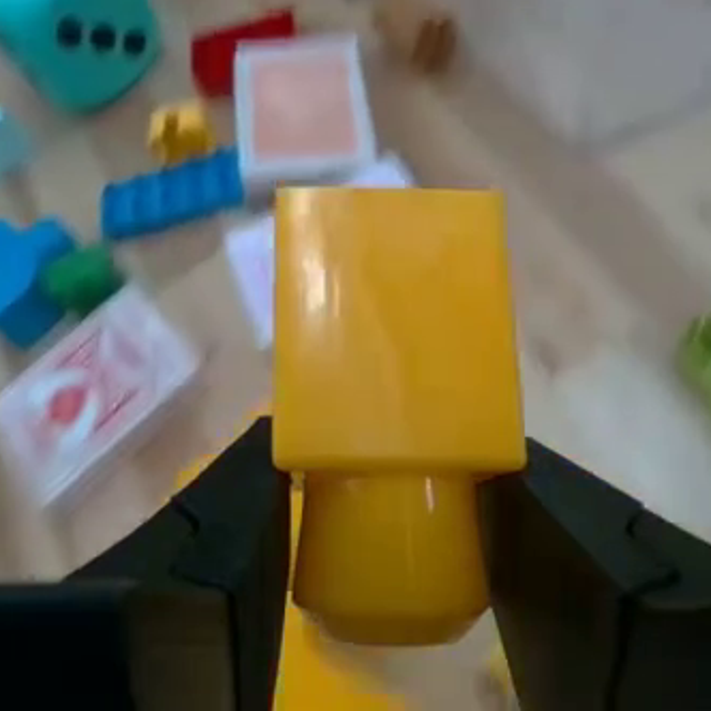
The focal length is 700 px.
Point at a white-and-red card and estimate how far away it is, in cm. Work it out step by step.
Position in the image: (78, 410)
Endpoints: (13, 463), (170, 330)
Size in the image = √((170 − 13)² + (463 − 330)²) = 206 px
Physical size ≈ 9.2 cm
Distance from the camera = focal length × physical size / size in the image = 700 × 9.2 / 206 = 31.3 cm
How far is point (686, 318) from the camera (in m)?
0.285
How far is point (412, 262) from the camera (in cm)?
9.5
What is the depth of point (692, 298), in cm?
28.8
